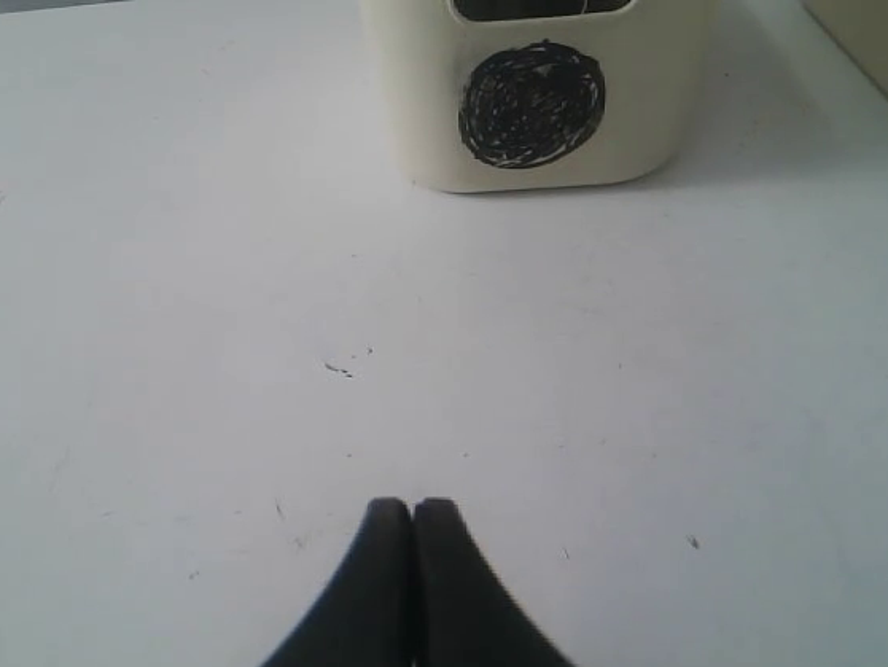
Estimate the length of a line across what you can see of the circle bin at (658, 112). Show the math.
Real span ~ 13.4 cm
Edges: (384, 97), (693, 97)
Span in pixels = 693 - 384 = 309 px
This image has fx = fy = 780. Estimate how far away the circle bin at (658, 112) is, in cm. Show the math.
Depth = focal length * real span / span in pixels = 780 * 13.4 / 309 = 33.8 cm
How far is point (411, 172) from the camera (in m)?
0.373
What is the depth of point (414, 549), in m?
0.098
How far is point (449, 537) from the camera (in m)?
0.103
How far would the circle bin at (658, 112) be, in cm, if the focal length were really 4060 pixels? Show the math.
Depth = focal length * real span / span in pixels = 4060 * 13.4 / 309 = 176.1 cm
